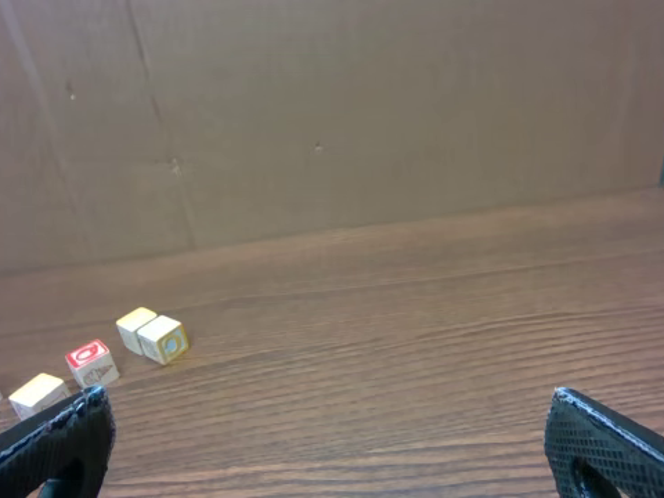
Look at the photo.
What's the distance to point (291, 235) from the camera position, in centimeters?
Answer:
I'd estimate 64.2 centimeters.
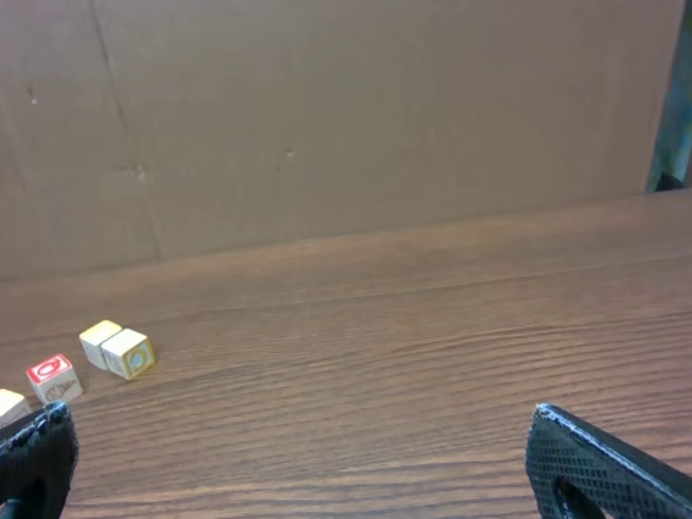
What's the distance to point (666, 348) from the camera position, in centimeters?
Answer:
I'd estimate 38.5 centimeters.
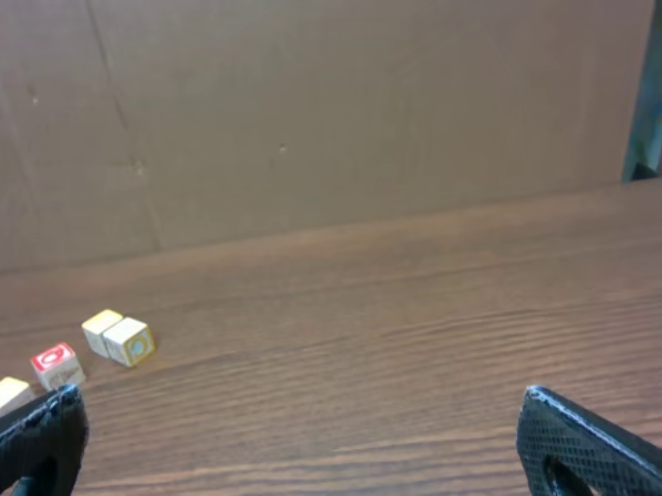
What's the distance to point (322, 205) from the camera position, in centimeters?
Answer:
I'd estimate 62.8 centimeters.
